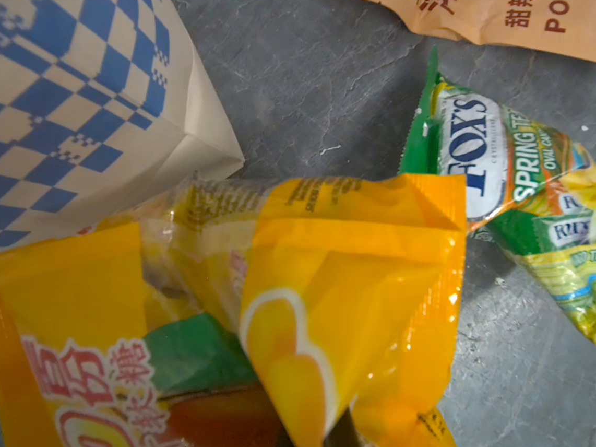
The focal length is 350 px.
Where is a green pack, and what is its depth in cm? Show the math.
Position in the image: (543, 197)
Endpoints: (495, 240), (580, 144)
Size in the image = sqrt((580 - 495)^2 + (240 - 144)^2) = 128 px
Actual size: about 6.4 cm
Distance = focal length * actual size / size in the image = 350 * 6.4 / 128 = 17.5 cm
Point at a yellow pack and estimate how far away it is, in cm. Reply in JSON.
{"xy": [188, 336], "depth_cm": 8.8}
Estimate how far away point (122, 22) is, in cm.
11.4
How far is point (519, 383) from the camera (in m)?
0.224
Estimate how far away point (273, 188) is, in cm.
10.4
